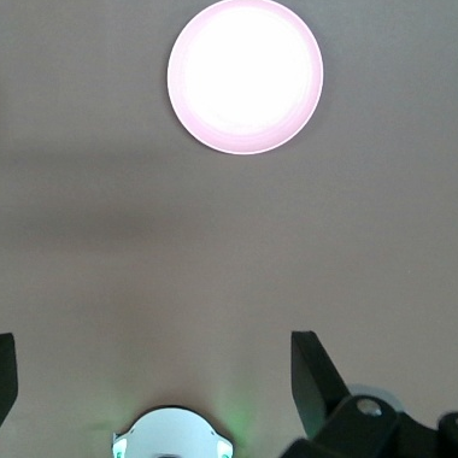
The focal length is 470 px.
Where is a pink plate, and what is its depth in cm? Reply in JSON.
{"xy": [245, 63], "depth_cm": 60.5}
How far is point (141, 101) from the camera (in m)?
0.625
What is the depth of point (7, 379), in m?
0.143
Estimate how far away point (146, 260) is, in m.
0.674
